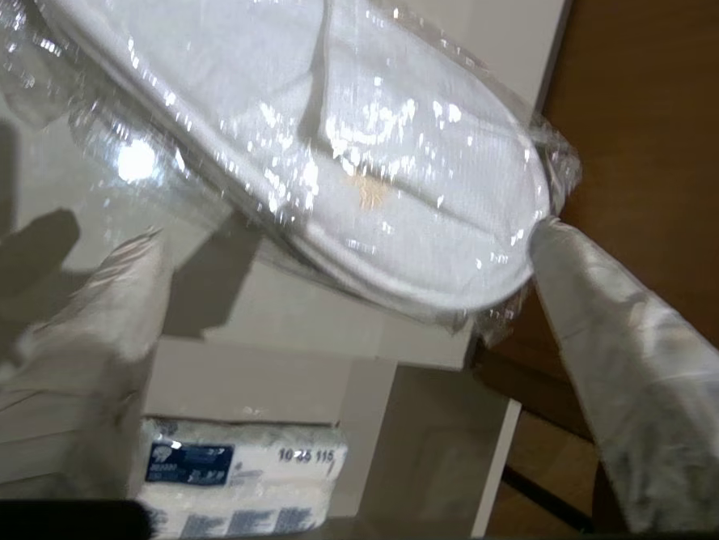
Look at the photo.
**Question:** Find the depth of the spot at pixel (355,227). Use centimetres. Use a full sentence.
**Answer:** The spot at pixel (355,227) sits 21.4 centimetres from the camera.

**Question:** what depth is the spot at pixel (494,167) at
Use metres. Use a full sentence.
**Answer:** Along the camera's viewing axis, the spot at pixel (494,167) is 0.237 metres out.

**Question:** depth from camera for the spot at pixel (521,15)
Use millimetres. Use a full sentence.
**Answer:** The distance between the lens and the spot at pixel (521,15) is 298 millimetres.

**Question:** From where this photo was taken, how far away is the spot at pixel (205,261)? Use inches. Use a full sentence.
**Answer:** The spot at pixel (205,261) has a depth from the camera of 8.9 inches.

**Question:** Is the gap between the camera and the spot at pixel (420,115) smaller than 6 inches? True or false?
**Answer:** false

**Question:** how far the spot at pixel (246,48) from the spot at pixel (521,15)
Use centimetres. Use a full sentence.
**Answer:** Going straight from the spot at pixel (246,48) to the spot at pixel (521,15) covers 18.2 centimetres.

